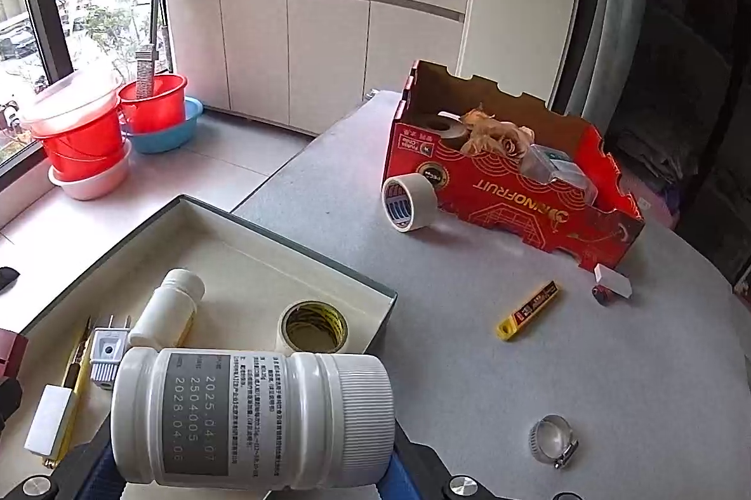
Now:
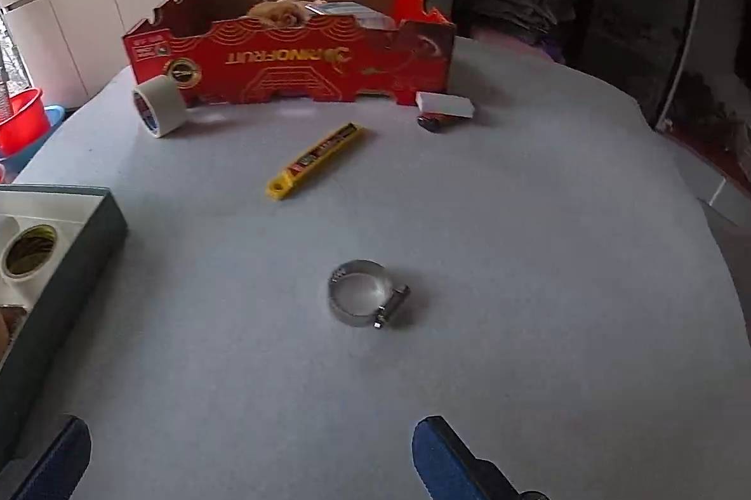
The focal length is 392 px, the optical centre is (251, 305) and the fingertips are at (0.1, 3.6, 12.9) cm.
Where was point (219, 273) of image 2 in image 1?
[462, 395]
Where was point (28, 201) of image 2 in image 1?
[305, 266]
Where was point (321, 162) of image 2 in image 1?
[534, 315]
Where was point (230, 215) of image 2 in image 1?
[468, 342]
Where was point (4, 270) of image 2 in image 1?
[283, 336]
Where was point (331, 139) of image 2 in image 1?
[540, 294]
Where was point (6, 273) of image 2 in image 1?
[286, 340]
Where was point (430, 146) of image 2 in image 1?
[598, 316]
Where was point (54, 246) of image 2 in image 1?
[342, 333]
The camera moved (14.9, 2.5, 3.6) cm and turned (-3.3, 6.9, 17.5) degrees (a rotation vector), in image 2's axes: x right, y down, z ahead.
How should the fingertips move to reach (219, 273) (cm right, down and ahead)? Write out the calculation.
Same point in image 1: (462, 395)
Lens distortion: too large to triangulate
Estimated depth ≈ 22.9 cm
Right of the camera = (x − centre x) × depth ÷ focal length = (219 − 251) × 22.9 ÷ 392 = -1.9 cm
Down from the camera = (y − centre y) × depth ÷ focal length = (273 − 305) × 22.9 ÷ 392 = -1.9 cm
From the fingertips = (right, down, depth) − fingertips = (-1.9, -1.9, 22.9) − (0.1, 3.6, 12.9) = (-2.0, -5.5, 10.0) cm
If I closed now, would that point be between the fingertips? no
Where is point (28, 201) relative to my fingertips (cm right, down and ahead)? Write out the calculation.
Same point in image 1: (305, 266)
Lens distortion: too large to triangulate
Estimated depth ≈ 26.6 cm
Right of the camera ≈ -17.6 cm
Down from the camera ≈ -8.3 cm
From the fingertips = (right, down, depth) − fingertips = (-17.6, -8.3, 26.6) − (0.1, 3.6, 12.9) = (-17.7, -11.9, 13.7) cm
If I closed now, would that point be between the fingertips? no
